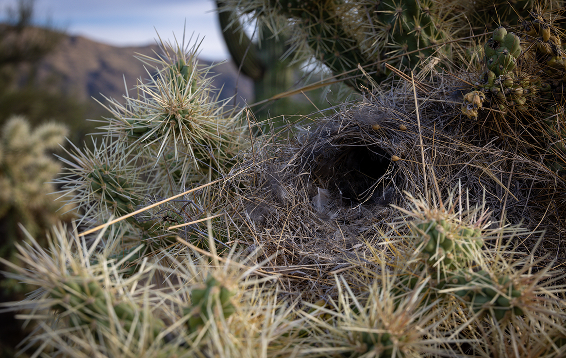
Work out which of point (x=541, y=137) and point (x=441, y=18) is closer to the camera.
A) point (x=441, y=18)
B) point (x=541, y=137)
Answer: B)
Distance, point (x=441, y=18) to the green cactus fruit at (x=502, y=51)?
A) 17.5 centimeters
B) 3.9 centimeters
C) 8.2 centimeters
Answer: A)
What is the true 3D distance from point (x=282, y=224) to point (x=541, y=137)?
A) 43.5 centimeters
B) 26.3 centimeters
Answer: B)
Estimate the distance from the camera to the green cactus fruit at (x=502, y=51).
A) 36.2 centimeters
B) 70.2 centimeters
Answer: A)
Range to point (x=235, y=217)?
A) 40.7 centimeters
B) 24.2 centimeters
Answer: A)
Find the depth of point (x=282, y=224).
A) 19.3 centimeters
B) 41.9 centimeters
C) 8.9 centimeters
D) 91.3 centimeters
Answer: B)
